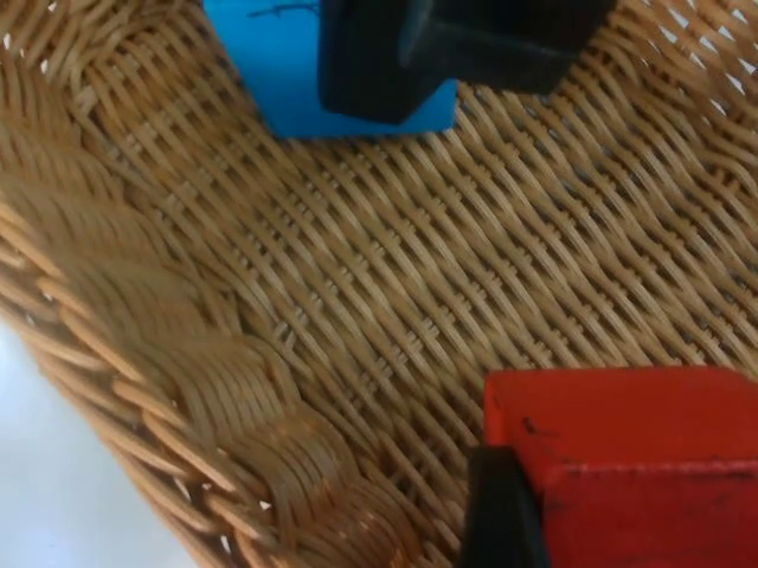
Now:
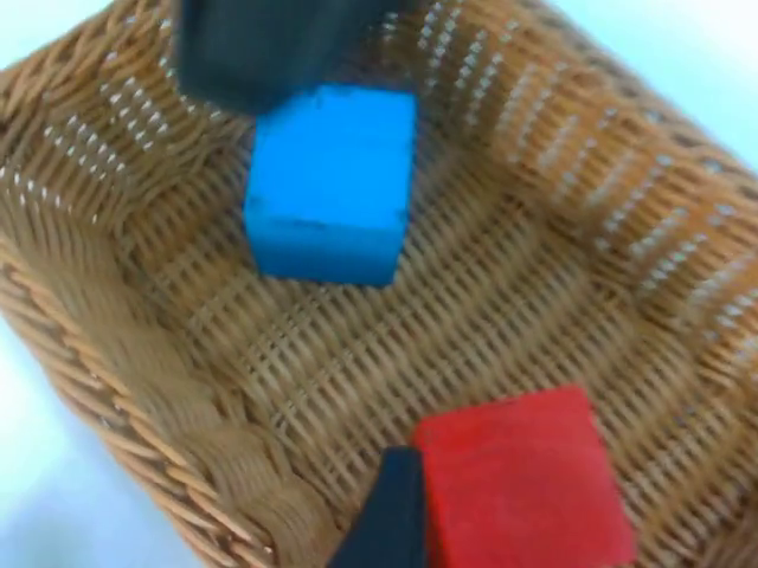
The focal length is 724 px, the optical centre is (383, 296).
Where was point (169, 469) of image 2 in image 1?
[117, 385]
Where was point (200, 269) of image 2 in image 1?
[182, 133]
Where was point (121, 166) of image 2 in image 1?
out of view
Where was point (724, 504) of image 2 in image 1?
out of view
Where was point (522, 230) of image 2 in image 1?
[610, 93]
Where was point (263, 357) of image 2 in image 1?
[264, 251]
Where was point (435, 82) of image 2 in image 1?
out of view
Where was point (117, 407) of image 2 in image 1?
[47, 296]
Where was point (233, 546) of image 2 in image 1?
[210, 498]
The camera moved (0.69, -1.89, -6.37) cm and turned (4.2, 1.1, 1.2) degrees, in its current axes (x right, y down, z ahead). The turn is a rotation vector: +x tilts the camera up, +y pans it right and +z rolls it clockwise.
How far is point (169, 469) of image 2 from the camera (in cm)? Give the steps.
Same point in image 1: (117, 385)
Lens distortion: small
Without the rotation = (117, 385) rotated by (-4.2, -1.1, -1.2) degrees = (100, 446)
Disparity in x = 100 - 169 = -69 px
Pixels from centre = 100 - 383 = -283 px
Depth = (focal length × move right - pixels from centre × move ahead) / disparity = (724 × 0.69 - (-283) × (-6.37)) / (-69) = (499.56 - 1802.71) / (-69) = -1303.15 / (-69) = 18.9 cm
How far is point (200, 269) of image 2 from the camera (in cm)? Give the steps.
Same point in image 1: (182, 133)
Lens distortion: small
Without the rotation = (182, 133) rotated by (-4.2, -1.1, -1.2) degrees = (167, 192)
Disparity in y = 192 - 269 = -77 px
Pixels from centre = 192 - 296 = -104 px
Depth = (focal length × move down - pixels from centre × move ahead) / disparity = (724 × (-1.89) - (-104) × (-6.37)) / (-77) = (-1368.36 - 662.48) / (-77) = -2030.84 / (-77) = 26.4 cm
